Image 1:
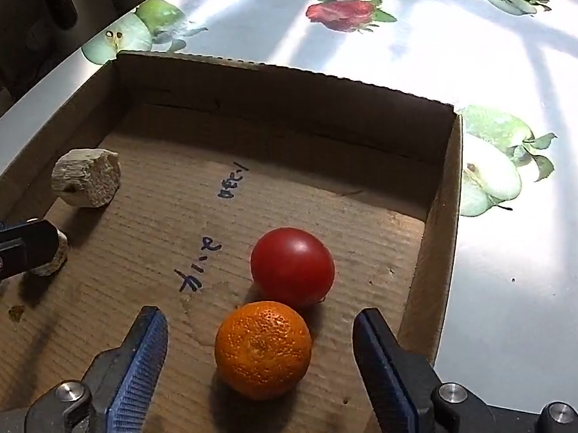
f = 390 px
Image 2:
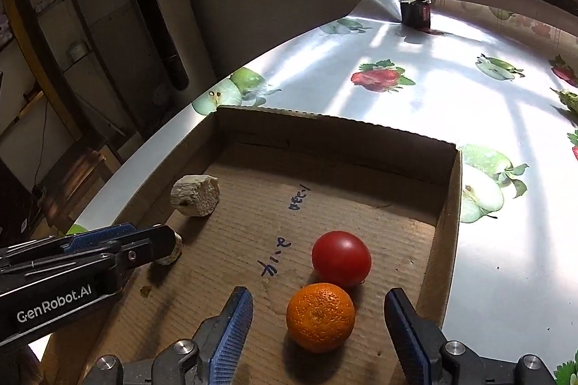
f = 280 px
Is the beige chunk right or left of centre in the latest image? left
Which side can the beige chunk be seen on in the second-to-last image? left
